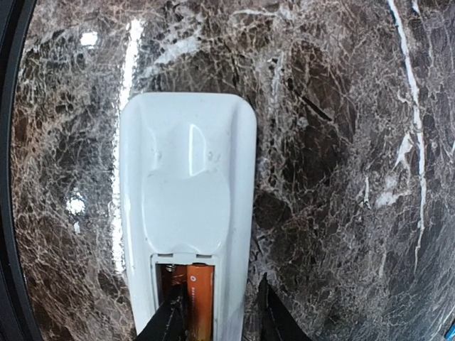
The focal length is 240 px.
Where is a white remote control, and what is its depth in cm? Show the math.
Position in the image: (188, 192)
Edges: (121, 214), (251, 218)
Size in the image = sqrt((251 - 121)**2 + (218 - 214)**2) = 130 px
True size ~ 4.5 cm
Distance from the camera = focal length * true size / size in the image = 240 * 4.5 / 130 = 8.3 cm
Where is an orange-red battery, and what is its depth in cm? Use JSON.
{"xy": [200, 298], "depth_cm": 8.3}
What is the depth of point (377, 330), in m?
0.122
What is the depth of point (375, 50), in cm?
9.7
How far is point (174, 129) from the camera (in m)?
0.077
